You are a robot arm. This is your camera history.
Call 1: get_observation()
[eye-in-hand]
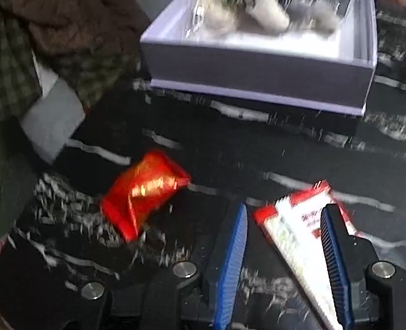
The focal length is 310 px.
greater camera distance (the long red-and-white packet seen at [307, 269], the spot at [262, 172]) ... spot at [262, 172]
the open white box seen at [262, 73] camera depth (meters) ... 0.265
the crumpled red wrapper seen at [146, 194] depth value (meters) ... 0.222
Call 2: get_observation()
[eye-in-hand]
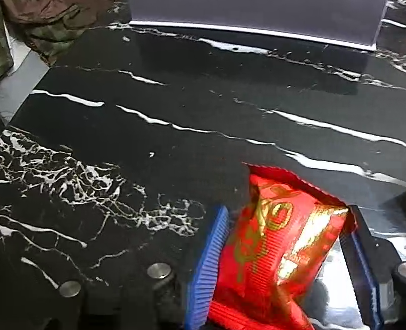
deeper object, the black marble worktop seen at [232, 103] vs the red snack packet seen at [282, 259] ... black marble worktop
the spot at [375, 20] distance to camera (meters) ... 0.190
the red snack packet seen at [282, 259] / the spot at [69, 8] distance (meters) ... 0.796
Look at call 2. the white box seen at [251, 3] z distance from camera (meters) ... 0.216
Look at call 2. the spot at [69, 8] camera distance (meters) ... 0.659
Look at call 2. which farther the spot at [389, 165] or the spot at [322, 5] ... spot at [322, 5]
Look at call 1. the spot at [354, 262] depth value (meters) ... 0.077
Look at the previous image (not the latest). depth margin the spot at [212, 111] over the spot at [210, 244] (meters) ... 0.194
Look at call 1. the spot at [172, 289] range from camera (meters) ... 0.078
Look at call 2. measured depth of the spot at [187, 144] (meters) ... 0.190
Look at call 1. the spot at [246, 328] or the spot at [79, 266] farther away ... spot at [79, 266]
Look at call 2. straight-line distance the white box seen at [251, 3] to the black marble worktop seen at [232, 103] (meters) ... 0.088
